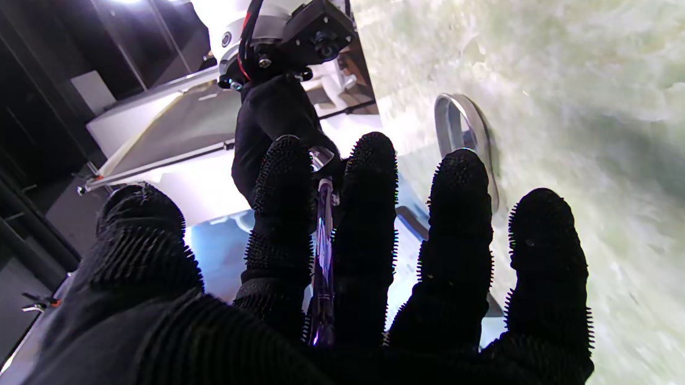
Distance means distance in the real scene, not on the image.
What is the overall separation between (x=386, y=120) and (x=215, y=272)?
0.65m

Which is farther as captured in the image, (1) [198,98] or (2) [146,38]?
(2) [146,38]

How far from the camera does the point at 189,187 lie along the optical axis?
6.450 ft

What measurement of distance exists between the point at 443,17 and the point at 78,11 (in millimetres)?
4315

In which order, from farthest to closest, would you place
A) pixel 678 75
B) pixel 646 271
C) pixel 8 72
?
pixel 8 72 > pixel 646 271 > pixel 678 75

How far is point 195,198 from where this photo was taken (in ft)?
6.56

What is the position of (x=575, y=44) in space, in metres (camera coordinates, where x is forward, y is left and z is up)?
(0.239, -0.166, 0.105)

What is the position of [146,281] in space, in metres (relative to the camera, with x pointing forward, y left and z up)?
(0.071, 0.042, -0.019)

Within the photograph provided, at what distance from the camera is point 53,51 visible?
111.89 inches

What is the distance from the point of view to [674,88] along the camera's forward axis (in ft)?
0.61

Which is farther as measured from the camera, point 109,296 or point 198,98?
point 198,98

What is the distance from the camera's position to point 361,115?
1.51 metres

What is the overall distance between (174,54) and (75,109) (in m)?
2.25

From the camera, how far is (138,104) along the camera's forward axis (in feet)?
9.59

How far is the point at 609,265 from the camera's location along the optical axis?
29.4cm

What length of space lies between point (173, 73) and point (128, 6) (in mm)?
879

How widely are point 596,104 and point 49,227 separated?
269.4 centimetres

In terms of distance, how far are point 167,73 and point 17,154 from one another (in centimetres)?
228.1

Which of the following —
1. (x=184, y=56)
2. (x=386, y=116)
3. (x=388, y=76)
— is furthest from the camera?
(x=184, y=56)

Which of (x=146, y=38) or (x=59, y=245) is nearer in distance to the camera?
(x=59, y=245)

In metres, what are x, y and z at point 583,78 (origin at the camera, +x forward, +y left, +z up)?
(0.244, -0.175, 0.083)

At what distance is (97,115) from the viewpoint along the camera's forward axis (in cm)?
297.7

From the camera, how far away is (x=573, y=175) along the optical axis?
294 millimetres
